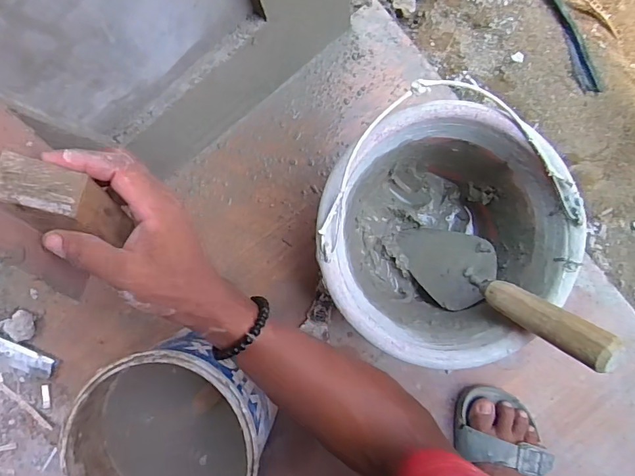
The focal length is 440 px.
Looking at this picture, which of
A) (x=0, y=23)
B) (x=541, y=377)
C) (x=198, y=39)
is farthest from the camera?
(x=541, y=377)

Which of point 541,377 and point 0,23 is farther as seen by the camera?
point 541,377

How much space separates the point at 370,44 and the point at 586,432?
0.580m

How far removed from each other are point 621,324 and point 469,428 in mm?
261

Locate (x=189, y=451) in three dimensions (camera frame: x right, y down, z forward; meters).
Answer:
(-0.136, 0.226, 0.464)

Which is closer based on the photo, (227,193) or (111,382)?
(111,382)

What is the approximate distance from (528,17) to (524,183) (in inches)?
10.87

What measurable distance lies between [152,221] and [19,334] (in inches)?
16.50

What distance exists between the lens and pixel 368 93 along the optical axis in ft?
1.906

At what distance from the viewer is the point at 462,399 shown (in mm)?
554

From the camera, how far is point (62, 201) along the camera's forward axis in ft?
0.855

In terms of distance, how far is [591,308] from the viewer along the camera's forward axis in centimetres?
60.3

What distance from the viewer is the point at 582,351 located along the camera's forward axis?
0.357 meters

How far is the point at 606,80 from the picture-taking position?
591mm

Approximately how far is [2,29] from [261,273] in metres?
0.376

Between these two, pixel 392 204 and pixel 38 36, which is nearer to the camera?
pixel 38 36

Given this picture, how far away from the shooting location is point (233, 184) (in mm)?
582

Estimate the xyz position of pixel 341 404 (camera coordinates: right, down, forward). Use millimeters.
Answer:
(19, 134, 351)

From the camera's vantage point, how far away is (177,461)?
46.4 cm

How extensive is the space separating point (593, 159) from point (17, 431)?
0.873 metres

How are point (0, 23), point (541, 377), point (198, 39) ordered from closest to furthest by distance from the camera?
point (0, 23)
point (198, 39)
point (541, 377)

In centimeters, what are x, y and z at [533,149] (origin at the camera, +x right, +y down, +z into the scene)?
(20.7, -8.5, 41.9)

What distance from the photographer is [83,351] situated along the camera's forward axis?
0.587 metres
